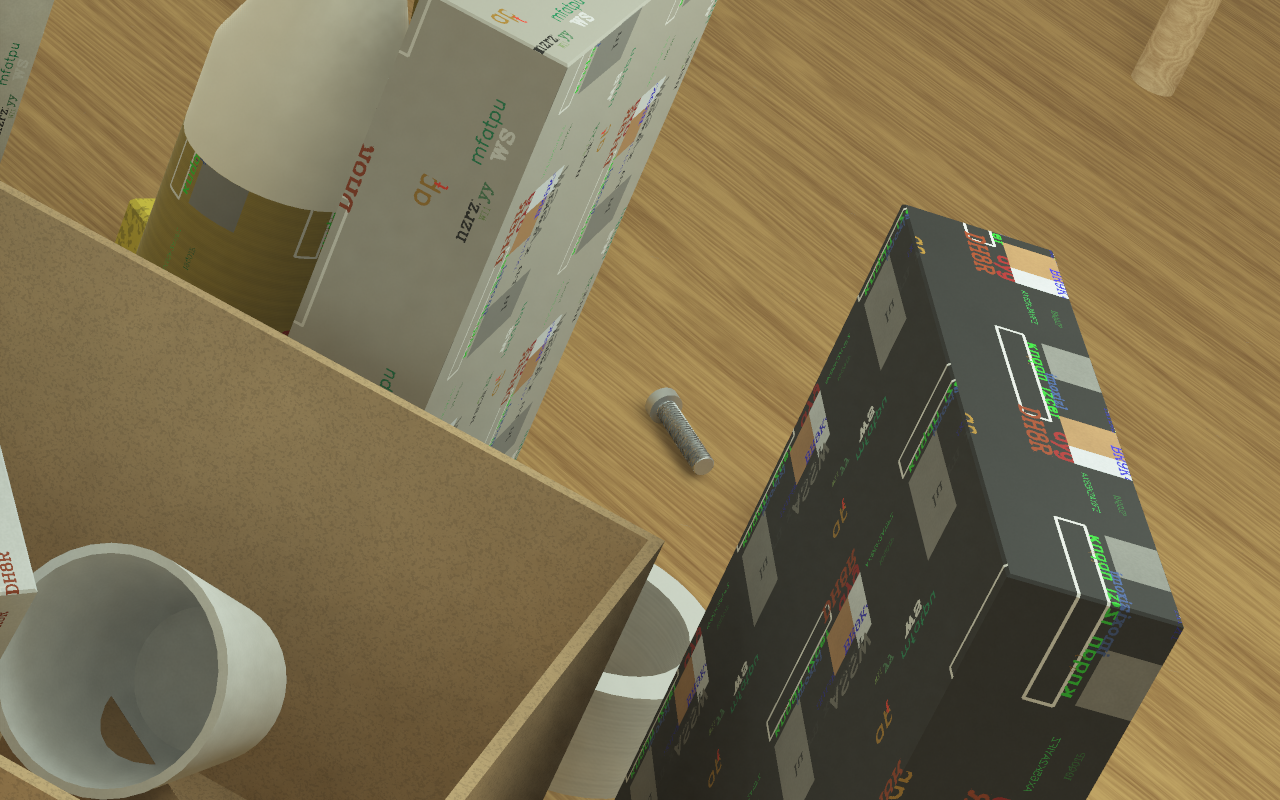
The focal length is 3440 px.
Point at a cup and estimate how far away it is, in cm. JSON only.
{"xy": [139, 661], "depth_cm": 109.1}
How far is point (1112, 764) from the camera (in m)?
1.418
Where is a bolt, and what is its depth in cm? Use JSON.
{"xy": [679, 428], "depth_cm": 149.2}
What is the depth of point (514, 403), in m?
1.287
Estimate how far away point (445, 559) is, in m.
1.118
